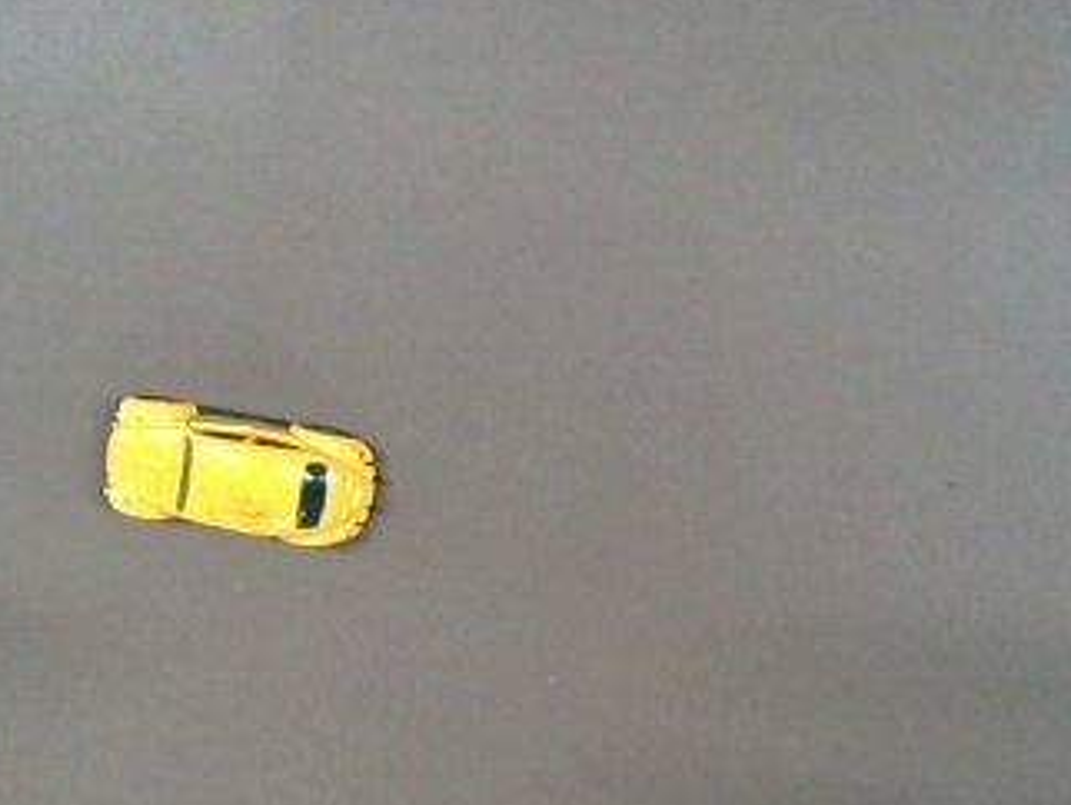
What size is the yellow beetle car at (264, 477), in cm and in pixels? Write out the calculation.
Physical span ≈ 10.4 cm
Endpoints: (109, 451), (375, 496)
Apparent span = √((375 − 109)² + (496 − 451)²) = 270 px
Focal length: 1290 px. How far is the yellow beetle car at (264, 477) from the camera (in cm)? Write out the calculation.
Distance = focal length × physical span / apparent span = 1290 × 10.4 / 270 = 49.7 cm
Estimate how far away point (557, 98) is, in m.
0.494
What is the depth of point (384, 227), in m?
0.506
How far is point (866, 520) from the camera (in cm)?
51.1
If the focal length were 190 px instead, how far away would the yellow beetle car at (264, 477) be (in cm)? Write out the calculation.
Distance = focal length × physical span / apparent span = 190 × 10.4 / 270 = 7.3 cm
